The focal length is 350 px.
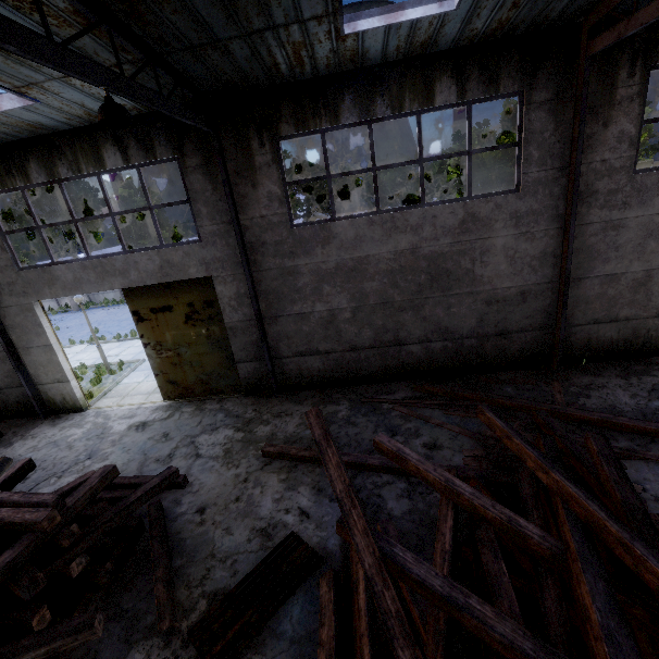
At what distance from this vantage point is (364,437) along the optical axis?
8302 millimetres

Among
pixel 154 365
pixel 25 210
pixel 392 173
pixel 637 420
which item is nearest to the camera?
pixel 637 420

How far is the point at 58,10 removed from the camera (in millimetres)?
4531

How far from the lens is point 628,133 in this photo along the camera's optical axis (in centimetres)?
771

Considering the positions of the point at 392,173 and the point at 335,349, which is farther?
the point at 392,173

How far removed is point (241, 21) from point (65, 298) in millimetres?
30961

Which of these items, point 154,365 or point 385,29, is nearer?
point 385,29

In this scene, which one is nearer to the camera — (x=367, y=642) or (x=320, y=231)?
(x=367, y=642)

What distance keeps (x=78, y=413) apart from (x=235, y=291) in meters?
7.16

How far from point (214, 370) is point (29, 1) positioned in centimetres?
850

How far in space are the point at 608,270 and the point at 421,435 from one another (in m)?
6.31

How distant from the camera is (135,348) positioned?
669 inches

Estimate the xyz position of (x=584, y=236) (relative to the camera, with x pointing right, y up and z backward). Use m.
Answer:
(6.21, 2.27, -8.56)

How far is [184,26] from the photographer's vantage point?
527 cm

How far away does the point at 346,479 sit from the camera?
15.4 feet

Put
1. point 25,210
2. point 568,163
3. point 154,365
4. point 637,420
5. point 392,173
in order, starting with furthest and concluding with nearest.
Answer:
point 25,210 → point 392,173 → point 154,365 → point 568,163 → point 637,420

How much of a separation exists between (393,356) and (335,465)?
5.61 m

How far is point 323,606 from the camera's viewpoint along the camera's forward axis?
4.68m

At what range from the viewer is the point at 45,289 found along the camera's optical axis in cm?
995

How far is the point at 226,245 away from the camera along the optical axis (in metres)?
9.15

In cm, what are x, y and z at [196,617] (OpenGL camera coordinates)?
(-198, -427, -517)

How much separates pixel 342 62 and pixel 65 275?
908 centimetres

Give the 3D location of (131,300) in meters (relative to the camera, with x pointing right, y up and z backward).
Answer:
(-5.85, 0.85, -10.15)
